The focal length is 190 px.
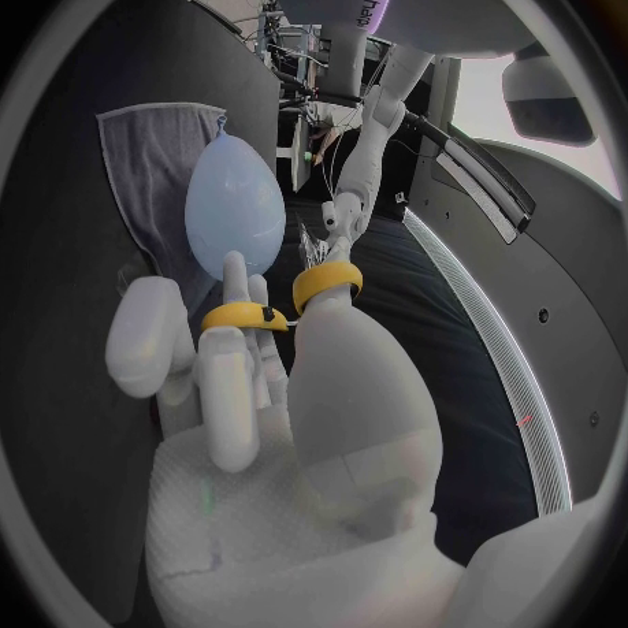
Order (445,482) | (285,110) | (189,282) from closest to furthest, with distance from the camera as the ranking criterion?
(189,282), (445,482), (285,110)

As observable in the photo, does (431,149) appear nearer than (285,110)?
No

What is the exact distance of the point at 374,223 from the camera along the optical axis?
2470mm

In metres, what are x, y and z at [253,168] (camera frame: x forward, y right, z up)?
(0.216, -0.081, 0.160)

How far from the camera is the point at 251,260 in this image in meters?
0.25

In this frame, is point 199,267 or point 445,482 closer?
point 199,267

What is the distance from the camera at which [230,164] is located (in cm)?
19.8

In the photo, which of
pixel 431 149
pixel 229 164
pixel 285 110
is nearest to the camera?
pixel 229 164

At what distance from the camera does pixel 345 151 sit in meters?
2.41

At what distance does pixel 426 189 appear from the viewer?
214.6 centimetres

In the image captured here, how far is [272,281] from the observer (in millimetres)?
1210

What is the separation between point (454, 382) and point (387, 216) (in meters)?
2.61

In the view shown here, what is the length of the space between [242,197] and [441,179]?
104.24 inches

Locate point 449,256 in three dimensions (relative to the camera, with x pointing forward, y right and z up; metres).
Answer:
(1.673, 1.477, 0.502)

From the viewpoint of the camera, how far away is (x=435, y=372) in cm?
93.6

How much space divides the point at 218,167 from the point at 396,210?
3.27 meters

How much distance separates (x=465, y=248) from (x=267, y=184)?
6.614ft

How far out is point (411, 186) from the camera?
2564 millimetres

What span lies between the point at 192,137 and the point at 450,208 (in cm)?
239.1

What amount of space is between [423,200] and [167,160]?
115.46 inches

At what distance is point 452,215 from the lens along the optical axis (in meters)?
1.63

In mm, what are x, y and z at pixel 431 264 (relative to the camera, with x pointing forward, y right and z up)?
(1910, 1391, 467)

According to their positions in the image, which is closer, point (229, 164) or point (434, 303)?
point (229, 164)
